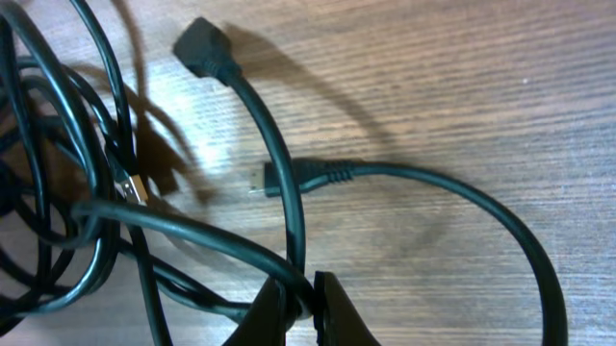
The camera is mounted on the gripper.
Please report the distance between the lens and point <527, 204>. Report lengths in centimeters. 12.6 cm.
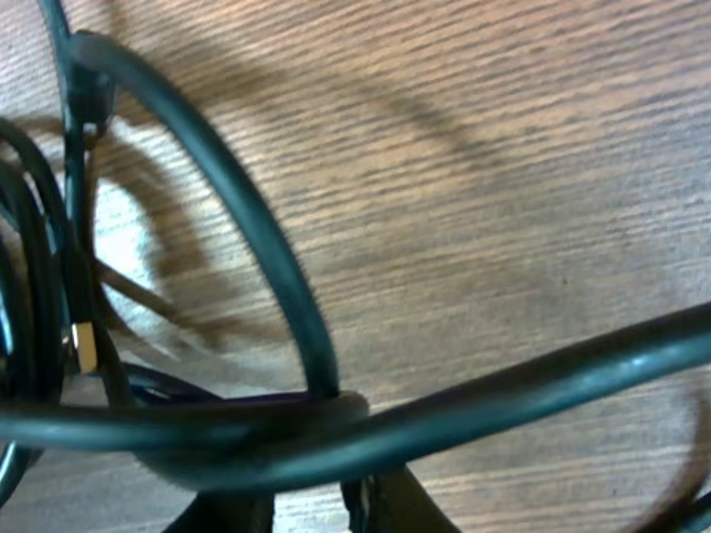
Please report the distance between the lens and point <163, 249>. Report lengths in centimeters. 14.1 cm.
